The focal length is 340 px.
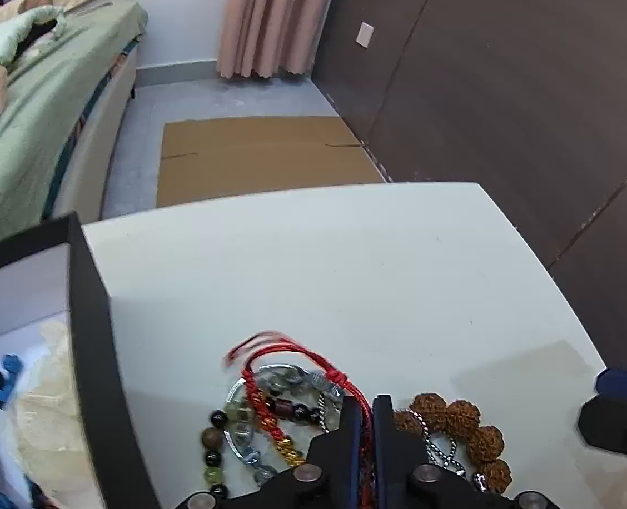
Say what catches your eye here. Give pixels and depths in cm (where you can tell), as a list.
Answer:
- red braided cord bracelet (336, 378)
- cream cloth (55, 420)
- dark mixed-bead bracelet (210, 448)
- clear bangle (245, 420)
- white table (362, 276): 19.3 cm
- dark wall (556, 70): 46.0 cm

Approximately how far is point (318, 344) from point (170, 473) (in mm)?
91

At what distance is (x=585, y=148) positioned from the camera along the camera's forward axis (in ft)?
1.44

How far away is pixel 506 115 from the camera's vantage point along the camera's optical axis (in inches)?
23.62

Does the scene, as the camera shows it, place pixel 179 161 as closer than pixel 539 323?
No

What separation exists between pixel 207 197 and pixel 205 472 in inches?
32.81

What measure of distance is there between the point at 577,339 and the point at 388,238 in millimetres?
158

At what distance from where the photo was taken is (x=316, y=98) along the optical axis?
141.0 centimetres

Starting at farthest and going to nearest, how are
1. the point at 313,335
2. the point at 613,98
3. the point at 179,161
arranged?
the point at 179,161 → the point at 613,98 → the point at 313,335

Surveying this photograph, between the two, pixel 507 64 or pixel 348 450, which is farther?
pixel 507 64

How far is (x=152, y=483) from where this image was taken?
102 millimetres

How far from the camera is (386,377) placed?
6.05 inches

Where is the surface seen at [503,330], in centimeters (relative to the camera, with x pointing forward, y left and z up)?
(18.3, -11.7, -4.4)

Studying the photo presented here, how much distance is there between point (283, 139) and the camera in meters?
1.12

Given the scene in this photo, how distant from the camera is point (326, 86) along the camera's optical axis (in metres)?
1.40

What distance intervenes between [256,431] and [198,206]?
0.460ft

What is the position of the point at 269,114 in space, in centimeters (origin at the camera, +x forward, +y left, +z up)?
(123.7, 18.1, 54.1)

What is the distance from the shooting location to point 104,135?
0.71 meters
